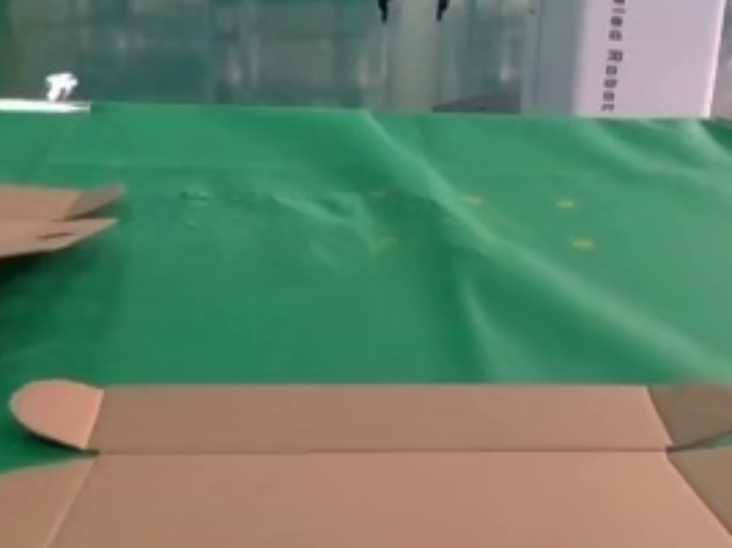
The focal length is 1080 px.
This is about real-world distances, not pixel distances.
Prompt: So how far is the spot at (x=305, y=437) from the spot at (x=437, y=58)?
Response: It comes to 125.0in.

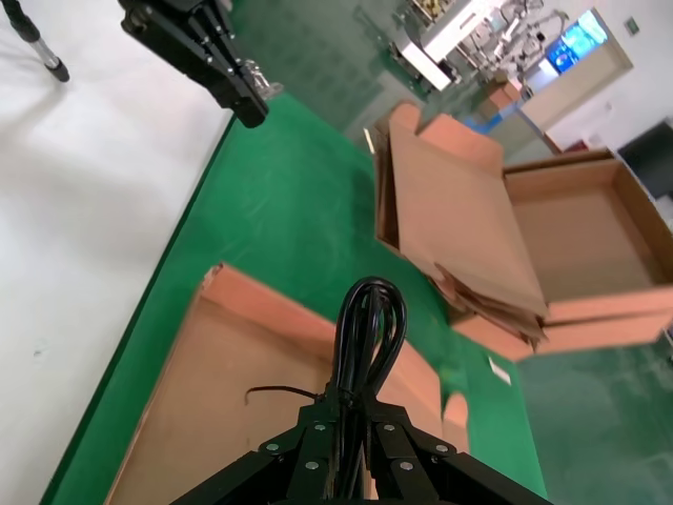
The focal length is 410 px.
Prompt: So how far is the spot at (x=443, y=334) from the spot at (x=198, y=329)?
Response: It comes to 17.4in.

